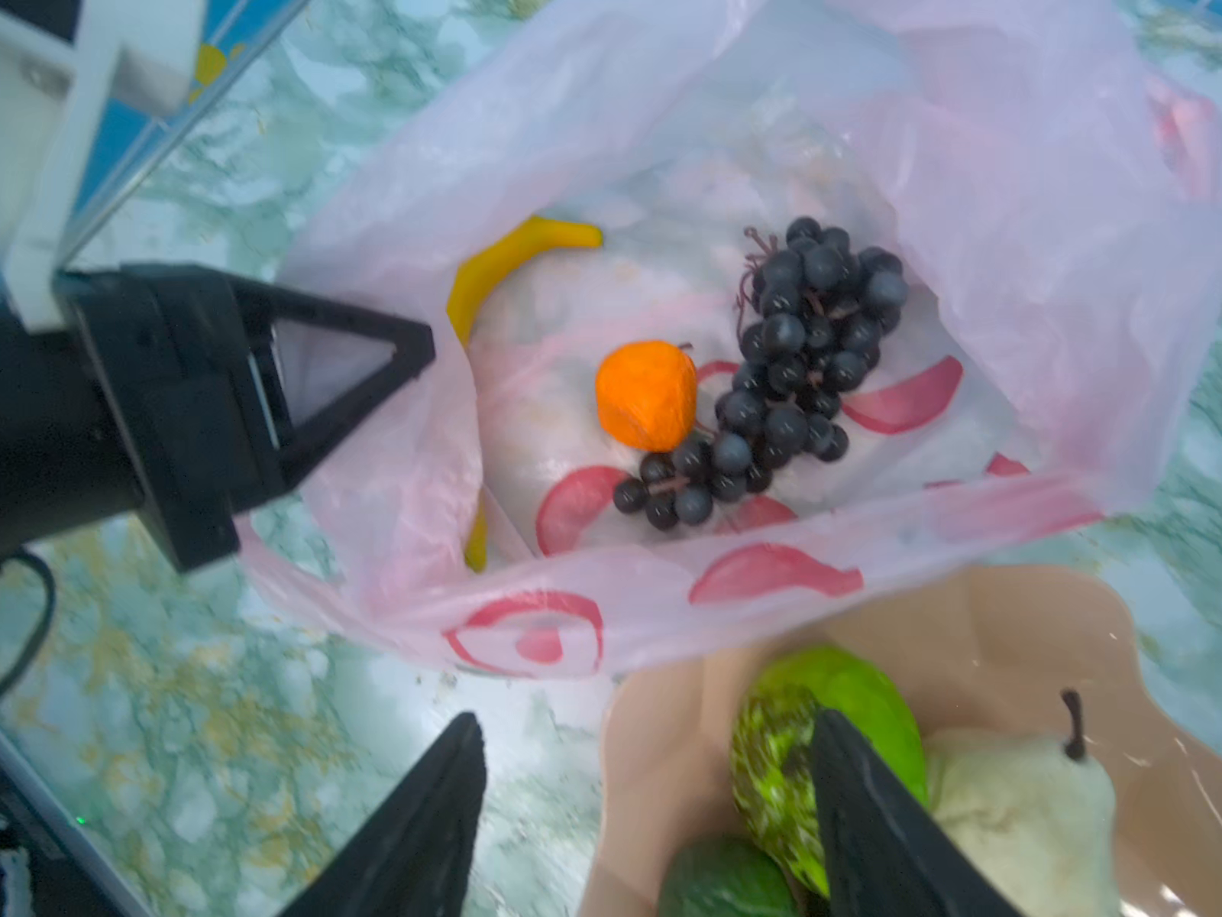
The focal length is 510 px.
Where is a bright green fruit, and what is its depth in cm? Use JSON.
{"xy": [846, 691], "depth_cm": 18.1}
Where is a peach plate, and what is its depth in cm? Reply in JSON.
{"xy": [1023, 620], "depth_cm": 20.2}
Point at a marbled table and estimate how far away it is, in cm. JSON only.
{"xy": [148, 715], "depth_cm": 26.5}
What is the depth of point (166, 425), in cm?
12.6
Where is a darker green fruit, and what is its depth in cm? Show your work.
Position in the image: (728, 881)
Edge pixels: (666, 875), (783, 875)
Apparent span = 783 − 666 = 117 px
True span ≈ 4.2 cm
Depth = focal length × true span ÷ apparent span = 510 × 4.2 ÷ 117 = 18.3 cm
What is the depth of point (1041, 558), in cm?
25.4
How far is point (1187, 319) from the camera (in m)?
0.159
